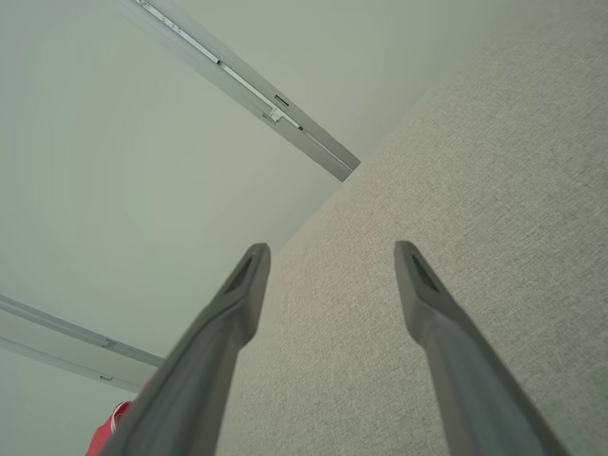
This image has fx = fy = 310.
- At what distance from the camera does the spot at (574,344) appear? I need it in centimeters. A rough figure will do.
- about 14cm
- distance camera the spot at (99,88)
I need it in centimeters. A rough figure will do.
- about 63cm
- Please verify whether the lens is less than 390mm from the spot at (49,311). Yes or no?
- no
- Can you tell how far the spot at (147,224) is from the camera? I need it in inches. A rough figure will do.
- about 31in
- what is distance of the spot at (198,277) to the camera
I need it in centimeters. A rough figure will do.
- about 89cm
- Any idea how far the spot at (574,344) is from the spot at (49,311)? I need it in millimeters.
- about 1200mm
